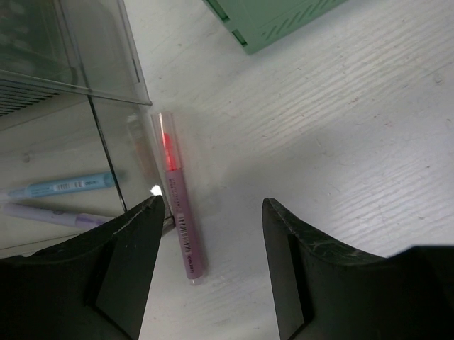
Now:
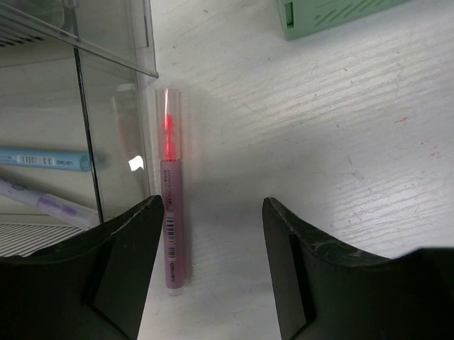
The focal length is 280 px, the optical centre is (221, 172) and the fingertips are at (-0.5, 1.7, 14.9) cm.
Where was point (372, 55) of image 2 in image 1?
[318, 53]
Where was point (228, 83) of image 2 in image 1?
[208, 98]
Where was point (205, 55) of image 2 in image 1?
[185, 79]
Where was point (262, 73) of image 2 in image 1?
[234, 85]
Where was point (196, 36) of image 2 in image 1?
[175, 66]
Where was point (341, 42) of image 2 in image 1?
[291, 47]
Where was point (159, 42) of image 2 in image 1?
[148, 76]
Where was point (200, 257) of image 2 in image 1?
[212, 249]
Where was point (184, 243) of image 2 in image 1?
[196, 238]
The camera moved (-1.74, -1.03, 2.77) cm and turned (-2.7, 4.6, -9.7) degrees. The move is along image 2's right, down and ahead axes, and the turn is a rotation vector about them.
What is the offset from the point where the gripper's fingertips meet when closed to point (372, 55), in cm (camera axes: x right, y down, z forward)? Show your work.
Same point in image 1: (318, 53)
Lens distortion: small
With the camera's turn undone = (318, 53) rotated by (2.7, -4.6, 9.7) degrees = (315, 57)
Disparity in x = 315 − 372 = -57 px
Pixels from centre = 315 − 221 = 94 px
Depth = (focal length × move right − pixels from centre × move ahead) ÷ disparity = (280 × (-1.74) − 94 × 2.77) ÷ (-57) = (-487.2 − 260.38) ÷ (-57) = -747.58 ÷ (-57) = 13.1 cm
Right of the camera ≈ 7.2 cm
Down from the camera ≈ -5.6 cm
From the fingertips = (right, down, depth) − fingertips = (7.2, -5.6, 13.1) − (-0.5, 1.7, 14.9) = (7.7, -7.3, -1.8) cm
If I closed now, would that point be between the fingertips? no
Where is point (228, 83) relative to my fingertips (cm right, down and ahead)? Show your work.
Same point in image 1: (208, 98)
Lens distortion: small
With the camera's turn undone = (208, 98) rotated by (2.7, -4.6, 9.7) degrees = (199, 80)
Disparity in x = 199 − 228 = -29 px
Pixels from centre = 199 − 221 = -22 px
Depth = (focal length × move right − pixels from centre × move ahead) ÷ disparity = (280 × (-1.74) − (-22) × 2.77) ÷ (-29) = (-487.2 − (-60.94)) ÷ (-29) = -426.26 ÷ (-29) = 14.7 cm
Right of the camera = (x − centre x) × depth ÷ focal length = (228 − 221) × 14.7 ÷ 280 = 0.4 cm
Down from the camera = (y − centre y) × depth ÷ focal length = (83 − 172) × 14.7 ÷ 280 = -4.7 cm
From the fingertips = (right, down, depth) − fingertips = (0.4, -4.7, 14.7) − (-0.5, 1.7, 14.9) = (0.9, -6.4, -0.2) cm
If I closed now, would that point be between the fingertips? no
